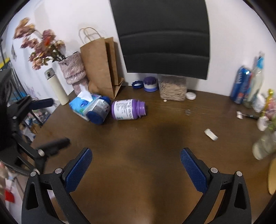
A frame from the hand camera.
how wide would u say the purple bottle at (x=127, y=109) is
Reply in plain English.
=> The physical width of the purple bottle at (x=127, y=109) comes out to 6.2cm.
distance from camera to the purple bottle at (x=127, y=109)? Reply in plain English.
=> The purple bottle at (x=127, y=109) appears at a camera distance of 30.4cm.
If you measured the purple bottle at (x=127, y=109) with a tape, what would you get along its longest side? Reply in plain English.
=> The span of the purple bottle at (x=127, y=109) along its longest direction is 10.4cm.
Check which of the brown paper bag at (x=101, y=67) and the table at (x=146, y=164) is farther from the camera. Reply in plain English.
=> Seen from the camera, of the brown paper bag at (x=101, y=67) and the table at (x=146, y=164) the further one is the brown paper bag.
Distance, the brown paper bag at (x=101, y=67) to the purple bottle at (x=127, y=109)? Reply in plain English.
=> The segment joining the brown paper bag at (x=101, y=67) and the purple bottle at (x=127, y=109) has a length of 22.6cm.
how far away is the blue-capped bottle at (x=98, y=111) from the camera in this shot
Reply in plain English.
=> The estimated depth of the blue-capped bottle at (x=98, y=111) from the camera is 32.3cm.
